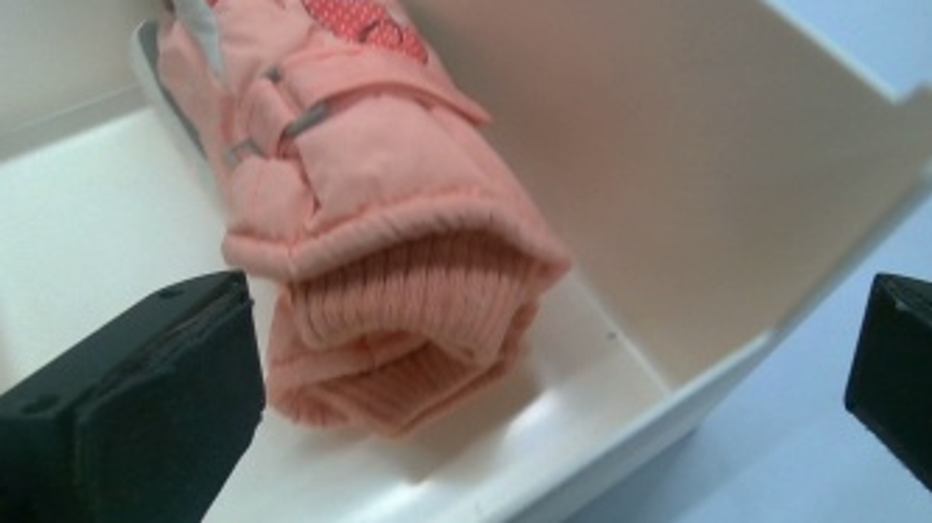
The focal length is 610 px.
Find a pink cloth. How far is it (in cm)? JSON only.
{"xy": [384, 219], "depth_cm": 13.7}
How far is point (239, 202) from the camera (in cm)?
14.9
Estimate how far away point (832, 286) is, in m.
0.144
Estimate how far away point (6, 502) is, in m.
0.057
